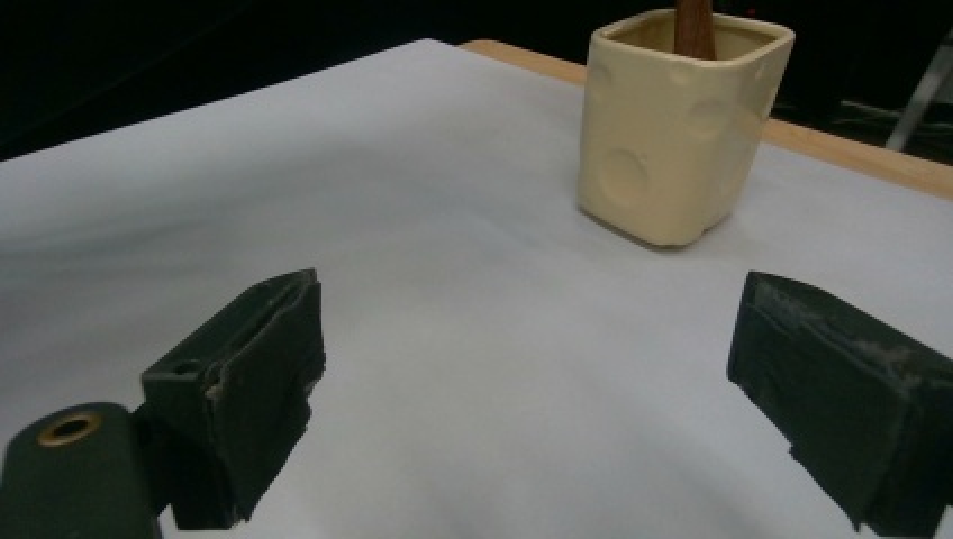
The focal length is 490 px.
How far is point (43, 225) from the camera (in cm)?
34.1
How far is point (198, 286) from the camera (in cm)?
28.3
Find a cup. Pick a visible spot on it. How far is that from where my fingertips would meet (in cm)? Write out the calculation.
Where the fingertips would meet: pixel (514, 297), depth ≈ 11.2 cm
Cup: pixel (677, 111), depth ≈ 22.9 cm
Ahead = object depth - fingertip depth = 22.9 - 11.2 = 11.7 cm
Right of the fingertips ≈ 8.6 cm
Down from the fingertips ≈ -8.1 cm
Total distance = √(ahead² + right² + down²) = √(11.7² + 8.6² + (-8.1)²) = 16.6 cm
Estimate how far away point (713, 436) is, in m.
0.197
